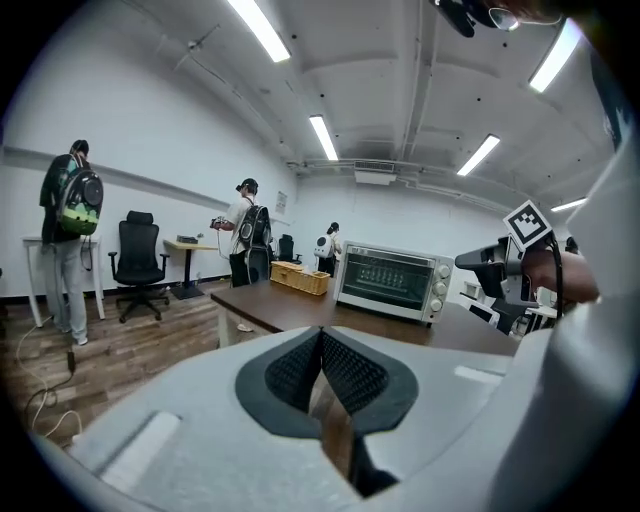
For the spot at pixel <253, 147> versus the spot at pixel <201, 170>, closer to the camera is the spot at pixel <201, 170>.
The spot at pixel <375, 186> appears at a camera distance of 3.72 metres.
The spot at pixel <309, 221> lies at roughly 4.30 metres from the camera.
Comparing the spot at pixel <392, 187> with the spot at pixel <403, 163>, the nearer to the camera is the spot at pixel <403, 163>.
